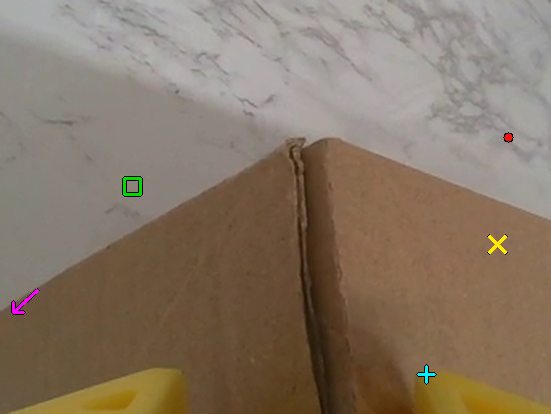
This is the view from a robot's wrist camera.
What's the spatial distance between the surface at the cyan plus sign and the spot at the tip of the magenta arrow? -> 124 millimeters
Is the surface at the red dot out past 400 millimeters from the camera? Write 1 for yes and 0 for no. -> 1
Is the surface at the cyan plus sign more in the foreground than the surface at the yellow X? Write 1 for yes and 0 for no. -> 1
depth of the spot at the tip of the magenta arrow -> 171 millimeters
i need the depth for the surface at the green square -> 265 millimeters
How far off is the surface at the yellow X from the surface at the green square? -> 174 millimeters
